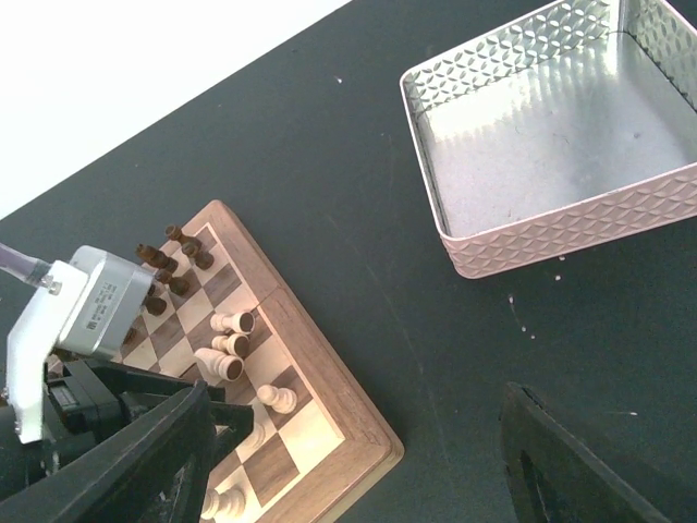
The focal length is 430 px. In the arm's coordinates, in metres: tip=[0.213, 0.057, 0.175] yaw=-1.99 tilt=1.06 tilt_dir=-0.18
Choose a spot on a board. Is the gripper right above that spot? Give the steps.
Board: pixel (325, 451)
Going straight down, the gripper lands at: (481, 477)
Error right in the picture ≈ -0.082 m
Error up in the picture ≈ 0.015 m
Picture right, in the arm's axes = (cos(yaw), sin(yaw)) = (cos(-1.99), sin(-1.99)) = (-0.407, -0.913)
Picture up, in the arm's axes = (-sin(yaw), cos(yaw)) = (0.913, -0.407)
Move = error right · picture right + error up · picture up = -0.082 · (-0.407, -0.913) + 0.015 · (0.913, -0.407) = (0.047, 0.069) m
Goal = tip + move = (0.213, 0.057) + (0.047, 0.069) = (0.260, 0.126) m
Distance to move = √(0.047² + 0.069²) = 0.083 m
Lined up (within 0.02 m)? 0.083 ≥ 0.02, so no
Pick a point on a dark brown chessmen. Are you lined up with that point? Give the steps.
Dark brown chessmen: pixel (202, 258)
Going straight down, the gripper lands at: (481, 477)
Error right in the picture ≈ -0.197 m
Error up in the picture ≈ 0.169 m
Picture right, in the arm's axes = (cos(yaw), sin(yaw)) = (cos(-1.99), sin(-1.99)) = (-0.407, -0.913)
Picture up, in the arm's axes = (-sin(yaw), cos(yaw)) = (0.913, -0.407)
Move = error right · picture right + error up · picture up = -0.197 · (-0.407, -0.913) + 0.169 · (0.913, -0.407) = (0.234, 0.111) m
Goal = tip + move = (0.213, 0.057) + (0.234, 0.111) = (0.447, 0.168) m
Distance to move = √(0.234² + 0.111²) = 0.259 m
Lined up (within 0.02 m)? 0.259 ≥ 0.02, so no
